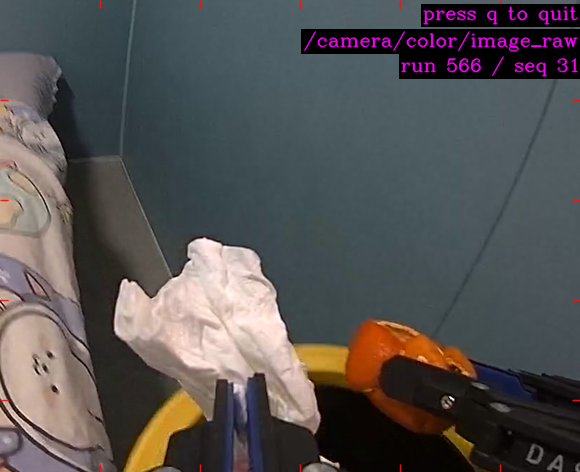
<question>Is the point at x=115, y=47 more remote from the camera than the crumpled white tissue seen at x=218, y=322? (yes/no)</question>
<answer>Yes</answer>
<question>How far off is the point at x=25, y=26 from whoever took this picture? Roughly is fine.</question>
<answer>1.19m</answer>
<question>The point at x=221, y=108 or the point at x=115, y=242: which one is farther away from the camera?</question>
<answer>The point at x=115, y=242</answer>
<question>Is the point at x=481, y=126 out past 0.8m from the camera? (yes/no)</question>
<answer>No</answer>
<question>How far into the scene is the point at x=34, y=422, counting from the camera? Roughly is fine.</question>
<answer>0.23m</answer>
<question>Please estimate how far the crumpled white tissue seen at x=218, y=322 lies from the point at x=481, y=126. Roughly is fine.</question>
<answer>0.31m</answer>
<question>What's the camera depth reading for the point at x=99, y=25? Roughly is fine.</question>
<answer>1.33m</answer>
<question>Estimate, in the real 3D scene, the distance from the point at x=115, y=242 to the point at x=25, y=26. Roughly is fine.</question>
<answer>0.86m</answer>
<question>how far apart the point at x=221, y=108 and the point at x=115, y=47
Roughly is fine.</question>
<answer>0.92m</answer>
